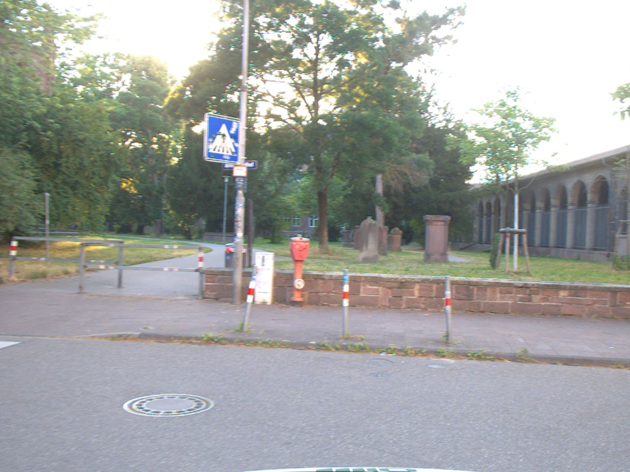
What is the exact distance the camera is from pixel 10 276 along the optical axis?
15.0m

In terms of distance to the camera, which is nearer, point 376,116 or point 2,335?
point 2,335

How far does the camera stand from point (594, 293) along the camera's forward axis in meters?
11.7

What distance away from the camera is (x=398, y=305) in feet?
39.7

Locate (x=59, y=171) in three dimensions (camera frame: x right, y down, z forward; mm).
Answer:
(-9788, -2348, 24650)

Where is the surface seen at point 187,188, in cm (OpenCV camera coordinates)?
(-1088, -390, 5464)

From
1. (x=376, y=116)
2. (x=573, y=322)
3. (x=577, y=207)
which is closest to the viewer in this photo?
(x=573, y=322)

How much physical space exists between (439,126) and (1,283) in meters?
42.0

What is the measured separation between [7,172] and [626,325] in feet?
44.4

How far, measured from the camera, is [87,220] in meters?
25.1

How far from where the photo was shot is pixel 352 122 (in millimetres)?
26430

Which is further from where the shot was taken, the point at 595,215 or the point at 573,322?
the point at 595,215

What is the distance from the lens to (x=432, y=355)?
8.70 m

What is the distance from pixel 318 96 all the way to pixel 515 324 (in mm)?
23237

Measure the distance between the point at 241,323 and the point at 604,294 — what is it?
269 inches

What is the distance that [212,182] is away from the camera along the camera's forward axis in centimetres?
5273

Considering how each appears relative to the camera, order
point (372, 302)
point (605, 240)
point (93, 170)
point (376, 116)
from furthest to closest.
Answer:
point (605, 240) → point (376, 116) → point (93, 170) → point (372, 302)

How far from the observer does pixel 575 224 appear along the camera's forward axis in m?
40.4

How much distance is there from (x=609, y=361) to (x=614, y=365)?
0.08 metres

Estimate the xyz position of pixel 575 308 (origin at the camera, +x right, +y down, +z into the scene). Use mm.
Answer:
(4872, 1302, 11776)

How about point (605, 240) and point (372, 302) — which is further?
point (605, 240)

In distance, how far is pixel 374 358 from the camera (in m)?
8.40

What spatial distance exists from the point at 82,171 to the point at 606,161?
26.7 m
